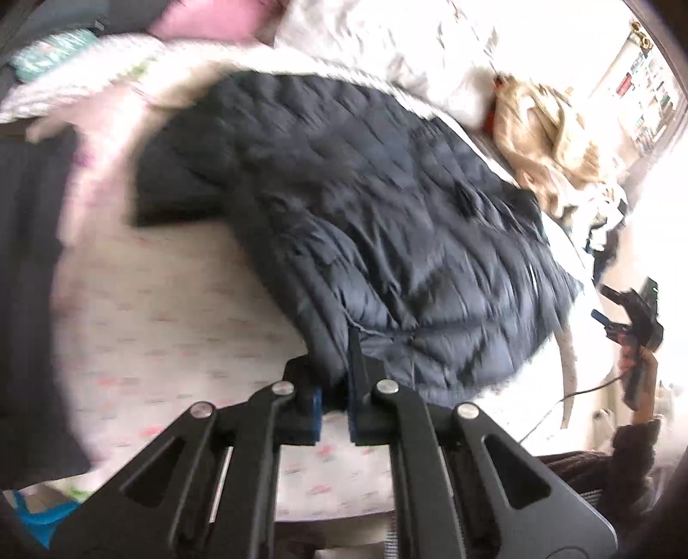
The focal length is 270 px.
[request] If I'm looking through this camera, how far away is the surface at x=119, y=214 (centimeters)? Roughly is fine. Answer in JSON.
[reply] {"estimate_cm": 21}
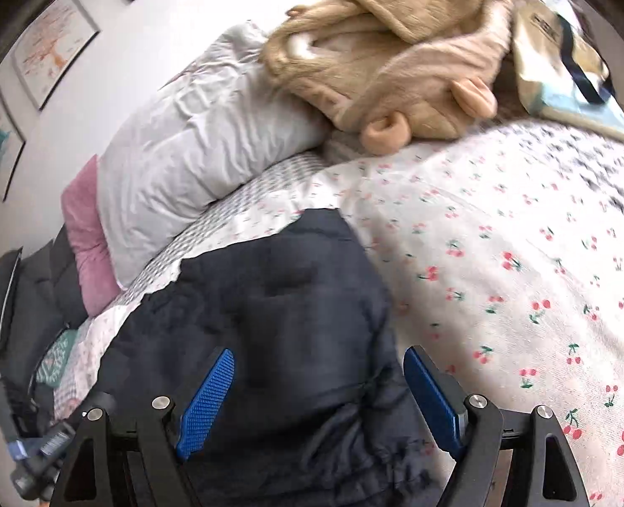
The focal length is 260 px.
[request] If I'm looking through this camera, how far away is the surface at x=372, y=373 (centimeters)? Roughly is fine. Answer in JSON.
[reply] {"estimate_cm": 17}
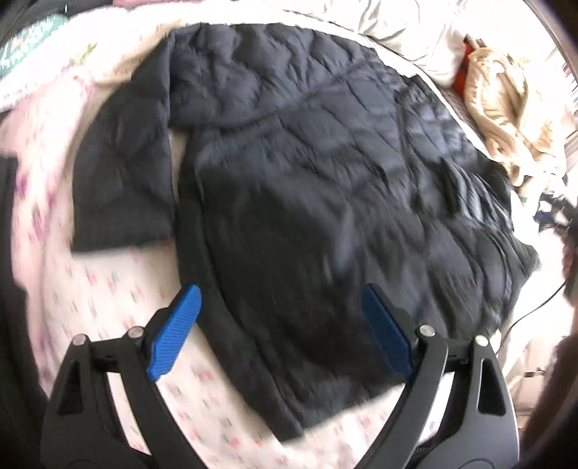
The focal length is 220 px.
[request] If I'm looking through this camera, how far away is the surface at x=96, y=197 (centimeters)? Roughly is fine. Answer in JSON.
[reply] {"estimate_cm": 15}
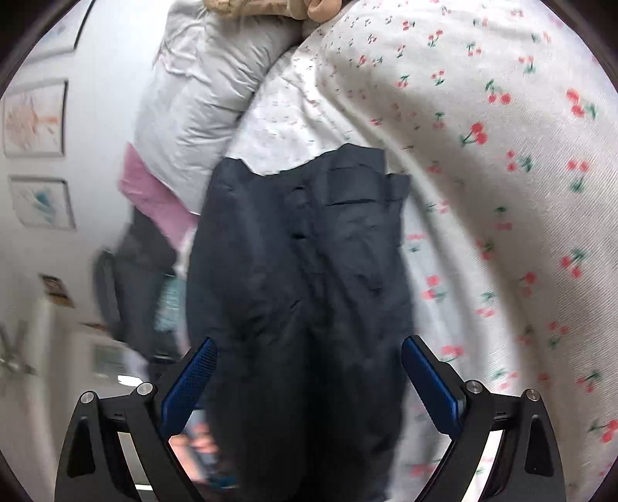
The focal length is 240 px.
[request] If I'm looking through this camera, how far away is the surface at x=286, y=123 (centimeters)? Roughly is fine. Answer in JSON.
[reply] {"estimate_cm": 34}
